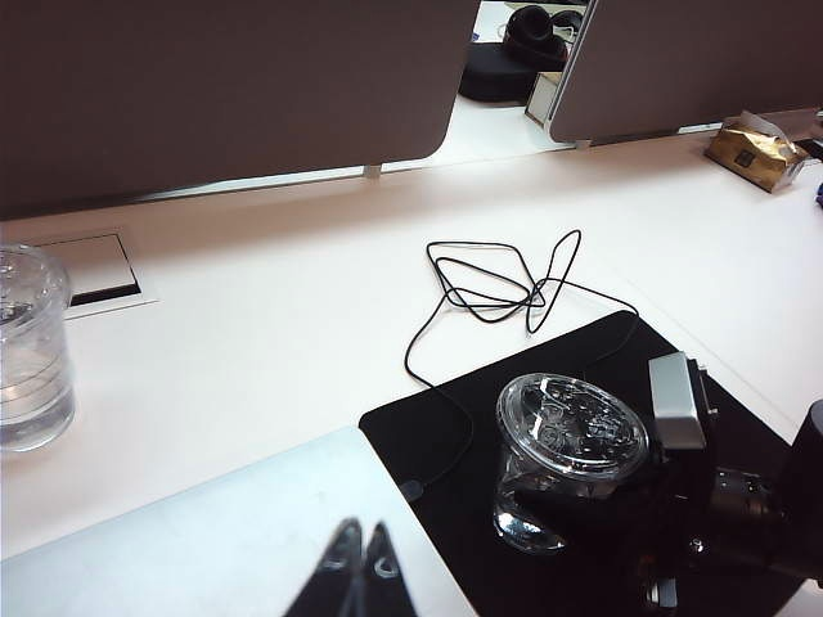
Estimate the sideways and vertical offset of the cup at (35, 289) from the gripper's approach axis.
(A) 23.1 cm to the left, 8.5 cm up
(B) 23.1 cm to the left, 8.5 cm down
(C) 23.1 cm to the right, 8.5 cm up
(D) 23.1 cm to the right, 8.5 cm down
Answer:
B
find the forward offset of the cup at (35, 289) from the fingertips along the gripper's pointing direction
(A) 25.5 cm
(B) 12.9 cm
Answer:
A
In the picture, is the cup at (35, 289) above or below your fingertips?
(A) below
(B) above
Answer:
B
